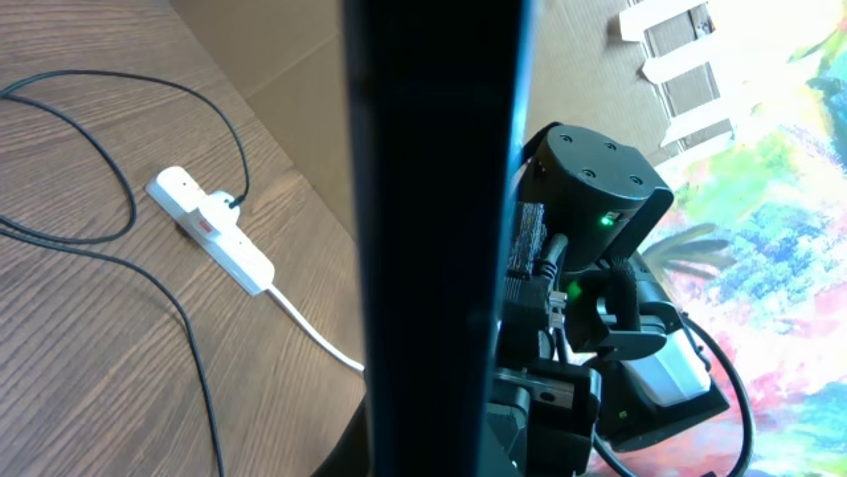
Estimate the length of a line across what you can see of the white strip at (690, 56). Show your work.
Physical span ≈ 14.6 cm
Edges: (645, 74), (717, 46)
Span in pixels = √((717 - 645)² + (74 - 46)²) = 77 px
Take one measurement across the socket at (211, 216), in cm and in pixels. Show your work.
Physical span ≈ 20.3 cm
Edges: (165, 170), (273, 278)
Span in pixels = √((273 - 165)² + (278 - 170)²) = 153 px
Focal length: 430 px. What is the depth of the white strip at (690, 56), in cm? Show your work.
Distance = focal length × physical span / span in pixels = 430 × 14.6 / 77 = 81.5 cm
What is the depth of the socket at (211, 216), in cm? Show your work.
Distance = focal length × physical span / span in pixels = 430 × 20.3 / 153 = 57.1 cm
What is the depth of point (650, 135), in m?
0.922
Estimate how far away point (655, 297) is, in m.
0.260
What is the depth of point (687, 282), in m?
1.108
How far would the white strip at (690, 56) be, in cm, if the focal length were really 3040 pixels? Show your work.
Distance = focal length × physical span / span in pixels = 3040 × 14.6 / 77 = 576.4 cm
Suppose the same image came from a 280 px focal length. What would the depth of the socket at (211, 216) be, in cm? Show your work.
Distance = focal length × physical span / span in pixels = 280 × 20.3 / 153 = 37.2 cm
